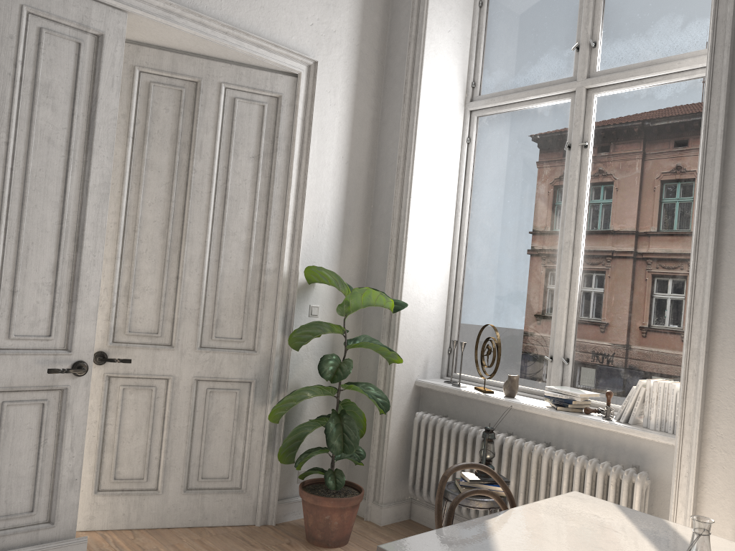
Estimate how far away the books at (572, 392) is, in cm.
360.2
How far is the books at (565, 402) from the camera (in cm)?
361.3
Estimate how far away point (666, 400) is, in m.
3.216
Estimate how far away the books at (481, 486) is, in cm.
332.8
